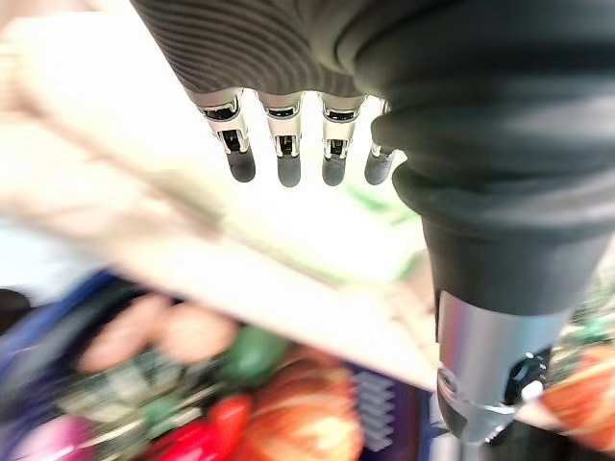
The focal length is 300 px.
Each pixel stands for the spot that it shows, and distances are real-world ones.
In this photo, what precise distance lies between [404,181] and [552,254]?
0.094ft

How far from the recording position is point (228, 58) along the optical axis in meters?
0.073

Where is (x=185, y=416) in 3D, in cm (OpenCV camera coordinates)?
(-15.7, 20.7, 37.1)

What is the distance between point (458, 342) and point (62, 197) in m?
0.202

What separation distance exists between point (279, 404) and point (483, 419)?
348mm

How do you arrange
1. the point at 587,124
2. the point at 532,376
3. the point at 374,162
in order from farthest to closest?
the point at 374,162 → the point at 532,376 → the point at 587,124

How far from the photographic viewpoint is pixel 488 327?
60mm

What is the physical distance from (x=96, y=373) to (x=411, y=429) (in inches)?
15.27

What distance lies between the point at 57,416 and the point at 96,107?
33.6 cm

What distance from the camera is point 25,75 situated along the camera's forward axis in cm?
17.4

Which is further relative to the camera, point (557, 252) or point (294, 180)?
point (294, 180)

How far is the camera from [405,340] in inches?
11.76

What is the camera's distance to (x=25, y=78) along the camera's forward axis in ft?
0.572

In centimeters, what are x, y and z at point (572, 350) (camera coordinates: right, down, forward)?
(30.8, 12.2, 35.9)

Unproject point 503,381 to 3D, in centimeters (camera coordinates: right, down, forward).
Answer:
(4.1, 2.9, 6.5)

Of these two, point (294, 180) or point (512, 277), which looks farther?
point (294, 180)

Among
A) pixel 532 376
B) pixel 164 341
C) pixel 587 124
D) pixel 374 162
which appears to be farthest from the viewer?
pixel 164 341

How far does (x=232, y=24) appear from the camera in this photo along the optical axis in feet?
0.199

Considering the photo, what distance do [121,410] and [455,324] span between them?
433mm

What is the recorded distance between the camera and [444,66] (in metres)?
0.043

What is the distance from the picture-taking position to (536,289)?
0.174 ft

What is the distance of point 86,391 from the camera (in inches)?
13.71
